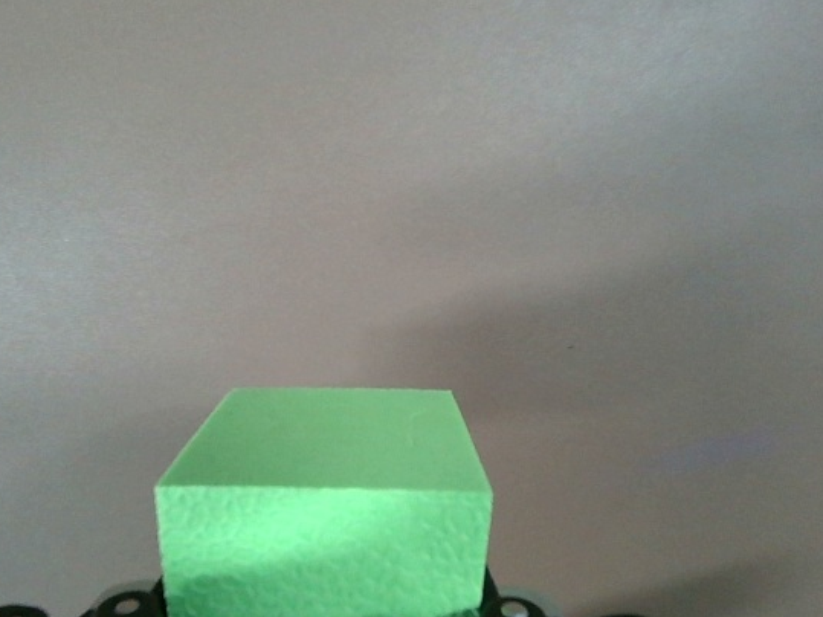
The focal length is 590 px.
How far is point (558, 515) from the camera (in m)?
0.30
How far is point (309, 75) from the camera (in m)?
0.26
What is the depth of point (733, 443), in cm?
30.3
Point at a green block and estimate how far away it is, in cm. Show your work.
Position in the image: (322, 510)
Opposite edges: (160, 547), (485, 473)
Apparent size = √((485 − 160)² + (547 − 473)²) = 333 px
Actual size ≈ 6.2 cm
Depth = focal length × actual size ÷ apparent size = 590 × 6.2 ÷ 333 = 11.0 cm
